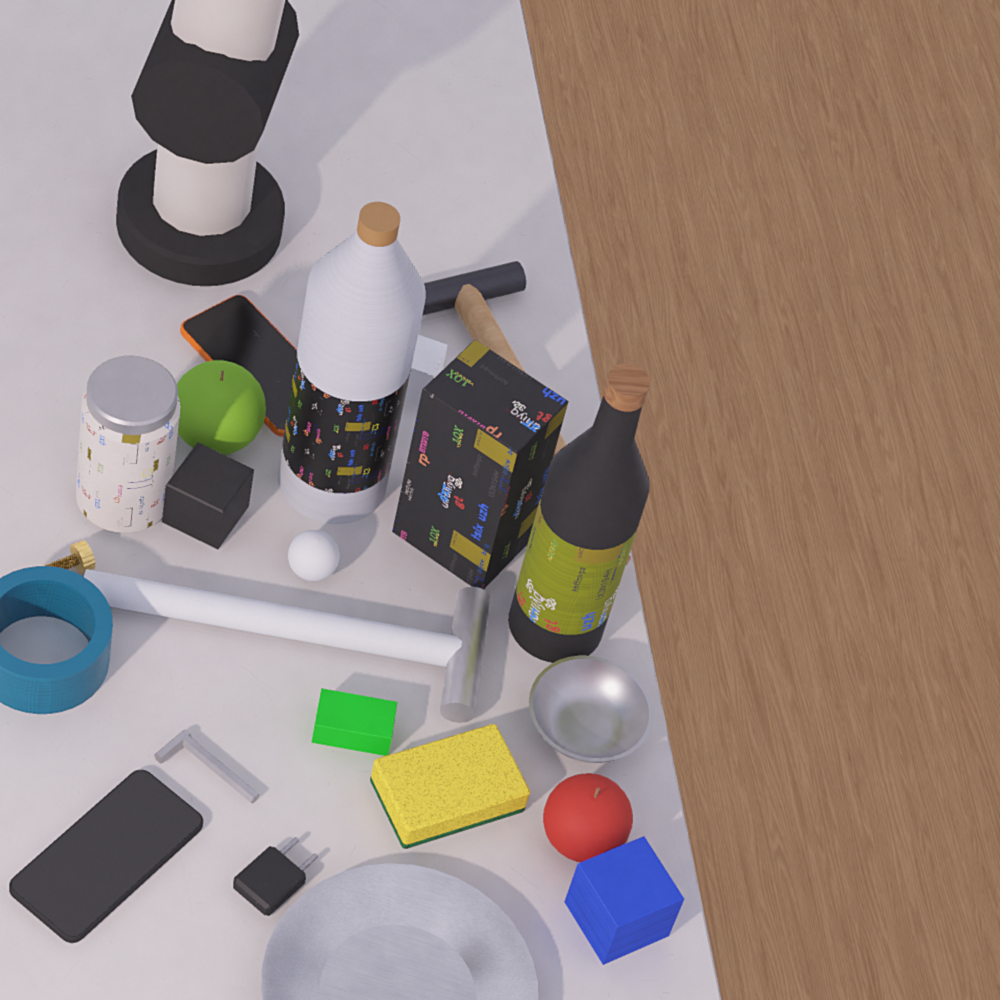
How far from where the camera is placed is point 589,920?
80.68 inches

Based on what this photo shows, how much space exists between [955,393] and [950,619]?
1.193 feet

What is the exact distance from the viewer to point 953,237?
3828 millimetres

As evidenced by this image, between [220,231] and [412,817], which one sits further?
[220,231]

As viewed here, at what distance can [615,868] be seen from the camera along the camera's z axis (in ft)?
6.688

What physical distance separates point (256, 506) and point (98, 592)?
18.2cm

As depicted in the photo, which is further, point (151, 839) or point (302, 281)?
point (302, 281)

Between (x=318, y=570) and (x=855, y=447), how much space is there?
150.2 cm

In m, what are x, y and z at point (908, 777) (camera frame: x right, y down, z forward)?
(0.472, 0.321, 3.279)

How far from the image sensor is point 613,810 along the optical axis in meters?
2.067

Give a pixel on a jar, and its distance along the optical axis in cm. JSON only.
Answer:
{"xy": [127, 443], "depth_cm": 212.6}

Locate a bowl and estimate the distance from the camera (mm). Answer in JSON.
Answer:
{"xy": [590, 709], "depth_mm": 2184}

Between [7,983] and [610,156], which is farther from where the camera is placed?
[610,156]

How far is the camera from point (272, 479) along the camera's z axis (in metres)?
2.276

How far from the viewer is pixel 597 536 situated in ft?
6.823

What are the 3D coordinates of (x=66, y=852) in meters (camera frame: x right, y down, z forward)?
(-0.310, 0.252, 2.032)

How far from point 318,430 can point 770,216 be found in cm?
173.1

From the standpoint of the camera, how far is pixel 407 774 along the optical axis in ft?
6.866

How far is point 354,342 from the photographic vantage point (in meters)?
2.084
